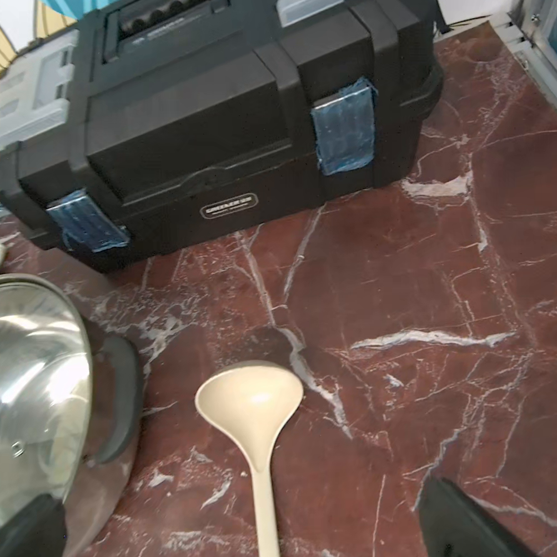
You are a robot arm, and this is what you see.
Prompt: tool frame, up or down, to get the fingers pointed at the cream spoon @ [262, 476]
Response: It's down.

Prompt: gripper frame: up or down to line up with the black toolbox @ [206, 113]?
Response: Shift up.

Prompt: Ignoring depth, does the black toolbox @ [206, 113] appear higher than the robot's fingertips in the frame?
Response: Yes.

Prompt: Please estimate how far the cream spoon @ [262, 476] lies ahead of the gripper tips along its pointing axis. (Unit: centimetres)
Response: Still 16 cm.

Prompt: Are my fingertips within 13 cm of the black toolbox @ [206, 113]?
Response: No

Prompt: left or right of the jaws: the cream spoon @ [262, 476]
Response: Pretty sure it's right.

